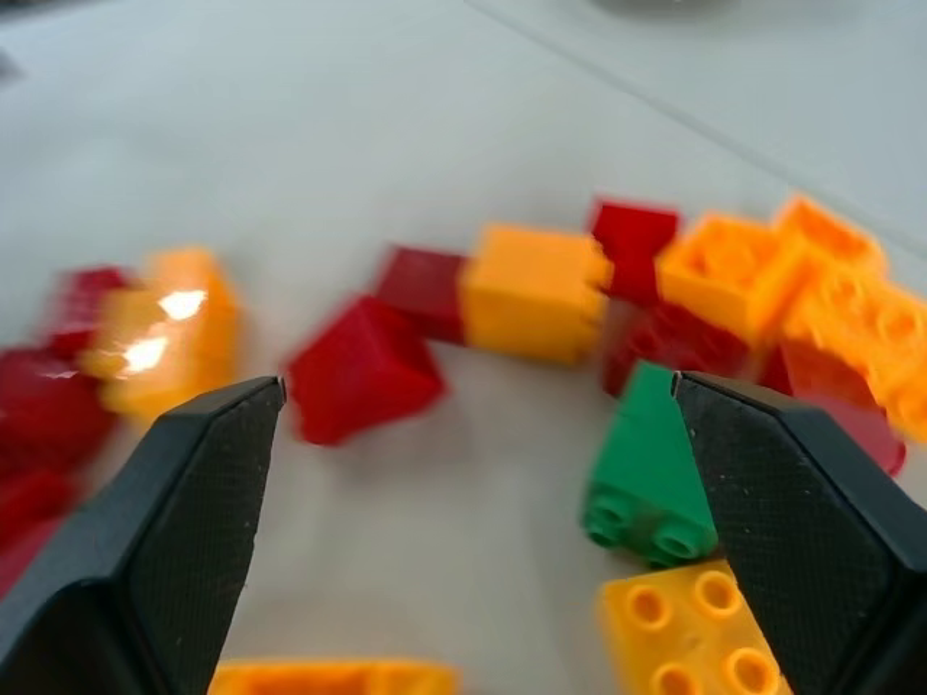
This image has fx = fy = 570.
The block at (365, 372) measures 0.04 metres across.
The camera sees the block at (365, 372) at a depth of 0.15 metres.
